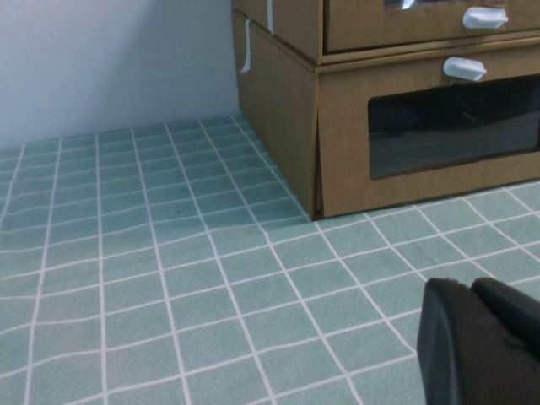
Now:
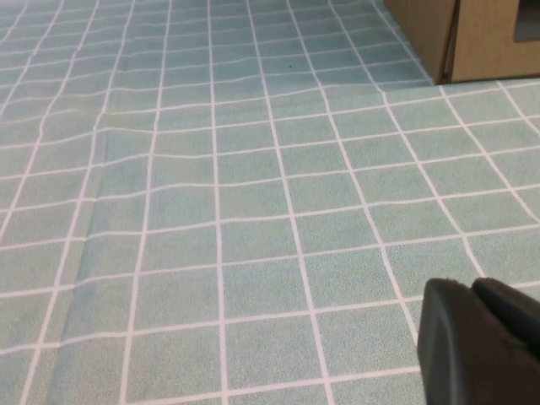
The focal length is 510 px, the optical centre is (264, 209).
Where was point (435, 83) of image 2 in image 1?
[311, 219]
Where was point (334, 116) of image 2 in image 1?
[222, 259]
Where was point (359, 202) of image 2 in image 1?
[249, 351]
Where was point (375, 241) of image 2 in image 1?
[266, 393]
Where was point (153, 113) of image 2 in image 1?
[38, 275]
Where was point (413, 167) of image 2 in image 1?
[297, 306]
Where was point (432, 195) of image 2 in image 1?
[316, 334]
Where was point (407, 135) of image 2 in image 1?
[290, 273]
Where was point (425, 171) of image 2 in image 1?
[309, 309]
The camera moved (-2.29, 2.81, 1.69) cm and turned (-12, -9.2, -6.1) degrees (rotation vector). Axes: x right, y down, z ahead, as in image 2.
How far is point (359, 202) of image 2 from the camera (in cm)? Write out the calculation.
Match in image 1: (249, 351)
Lens distortion: small
Corrected for the turn = (249, 351) rotated by (12, 9.2, 6.1) degrees = (321, 243)
Parallax in y = 243 − 202 = 41 px
Pixels from centre = 243 − 209 = 34 px
Depth = (focal length × move down − pixels from centre × move ahead) ÷ parallax = (510 × 2.81 − 34 × 1.69) ÷ 41 = (1433.1 − 57.46) ÷ 41 = 1375.64 ÷ 41 = 33.6 cm
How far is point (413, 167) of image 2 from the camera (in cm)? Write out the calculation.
Match in image 1: (297, 306)
Lens distortion: small
Corrected for the turn = (297, 306) rotated by (12, 9.2, 6.1) degrees = (375, 206)
Parallax in y = 206 − 167 = 39 px
Pixels from centre = 206 − 209 = -3 px
Depth = (focal length × move down − pixels from centre × move ahead) ÷ parallax = (510 × 2.81 − (-3) × 1.69) ÷ 39 = (1433.1 − (-5.07)) ÷ 39 = 1438.17 ÷ 39 = 36.9 cm
